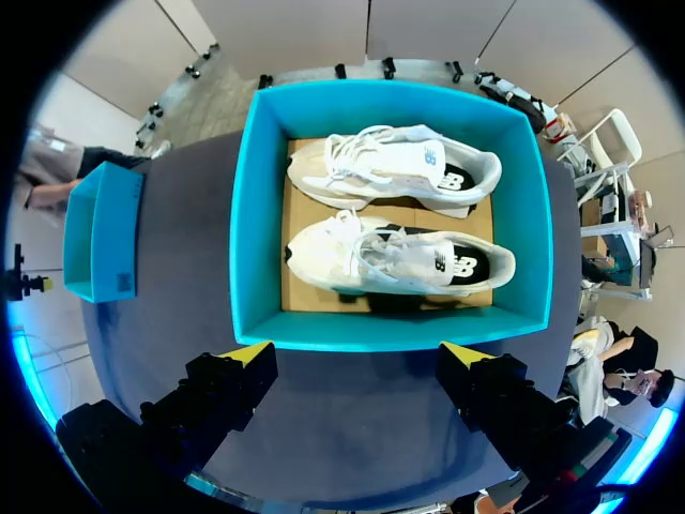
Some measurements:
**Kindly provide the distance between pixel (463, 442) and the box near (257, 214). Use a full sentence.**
Measured in 3D, the distance from pixel (463, 442) to the box near (257, 214) is 59.6 cm.

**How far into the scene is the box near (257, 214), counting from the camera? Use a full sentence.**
The image puts the box near (257, 214) at a depth of 24.6 cm.

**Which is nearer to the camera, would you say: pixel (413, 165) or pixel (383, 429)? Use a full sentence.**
Between pixel (383, 429) and pixel (413, 165), the nearer to the camera turns out to be pixel (413, 165).

